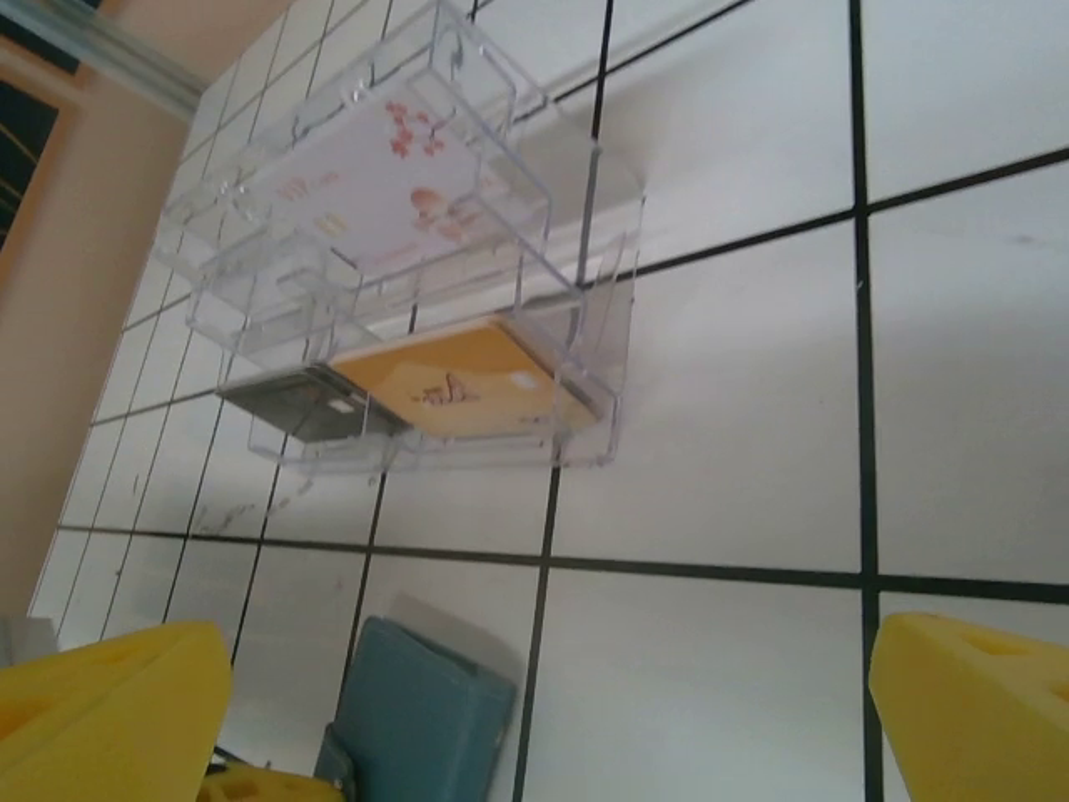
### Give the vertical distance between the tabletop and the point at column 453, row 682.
1.9 centimeters.

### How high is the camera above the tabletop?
16.9 centimeters.

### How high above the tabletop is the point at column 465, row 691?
1.9 centimeters.

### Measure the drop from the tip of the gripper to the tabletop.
9.2 centimeters.

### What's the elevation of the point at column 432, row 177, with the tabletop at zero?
7.2 centimeters.

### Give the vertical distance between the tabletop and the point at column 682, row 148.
0.0 centimeters.

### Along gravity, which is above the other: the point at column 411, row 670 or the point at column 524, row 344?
The point at column 524, row 344.

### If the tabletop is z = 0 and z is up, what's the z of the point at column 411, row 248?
5.2 centimeters.

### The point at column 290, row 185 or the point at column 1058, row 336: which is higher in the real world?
The point at column 290, row 185.

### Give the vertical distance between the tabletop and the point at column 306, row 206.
8.3 centimeters.

